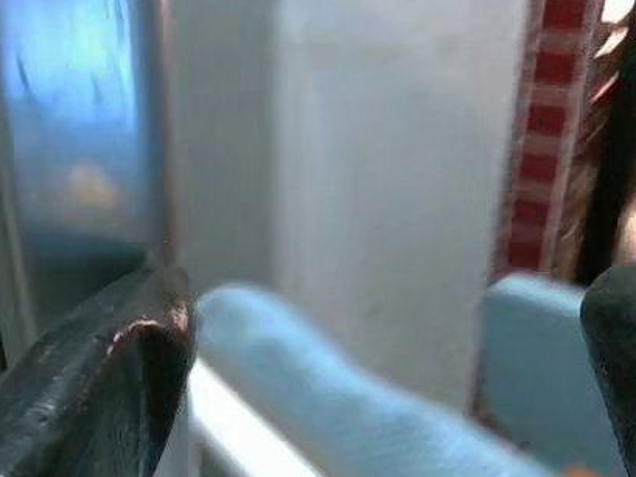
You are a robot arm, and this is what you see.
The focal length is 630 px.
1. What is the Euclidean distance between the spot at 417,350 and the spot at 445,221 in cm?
about 19.1 cm
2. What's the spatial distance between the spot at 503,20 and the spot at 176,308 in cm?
about 69.1 cm
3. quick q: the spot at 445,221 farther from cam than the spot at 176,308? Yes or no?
yes
